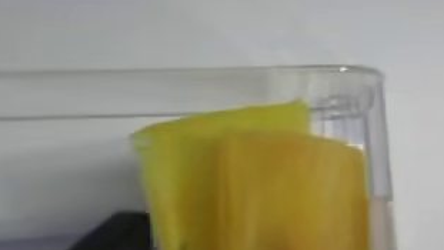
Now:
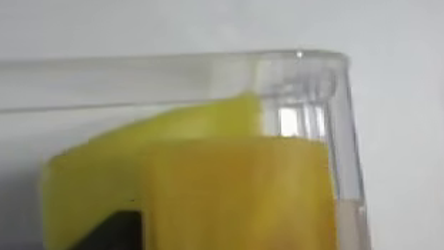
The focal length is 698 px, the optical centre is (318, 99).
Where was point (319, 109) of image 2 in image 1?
[358, 121]
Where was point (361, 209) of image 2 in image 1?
[389, 205]
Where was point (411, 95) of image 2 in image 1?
[437, 110]
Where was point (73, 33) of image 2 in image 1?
[154, 50]
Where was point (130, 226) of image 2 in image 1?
on the gripper
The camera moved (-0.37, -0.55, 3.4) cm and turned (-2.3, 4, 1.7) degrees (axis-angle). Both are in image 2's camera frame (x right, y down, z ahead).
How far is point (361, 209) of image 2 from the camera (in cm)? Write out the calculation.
Match in image 1: (389, 205)
Lens distortion: small
Corrected for the turn = (389, 205) rotated by (2.3, -4, -1.7) degrees = (342, 175)
Parallax in y = 175 - 209 = -34 px
Pixels from centre = 175 - 99 = 76 px
Depth = (focal length · move down - pixels from centre · move ahead) / parallax = (698 · (-0.55) - 76 · 3.4) / (-34) = (-383.9 - 258.4) / (-34) = -642.3 / (-34) = 18.9 cm
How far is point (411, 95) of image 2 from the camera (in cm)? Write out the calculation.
Match in image 1: (437, 110)
Lens distortion: small
Corrected for the turn = (437, 110) rotated by (2.3, -4, -1.7) degrees = (387, 79)
Parallax in x = 387 - 411 = -24 px
Pixels from centre = 387 - 318 = 69 px
Depth = (focal length · move right - pixels from centre · move ahead) / parallax = (698 · (-0.37) - 69 · 3.4) / (-24) = (-258.26 - 234.6) / (-24) = -492.86 / (-24) = 20.5 cm
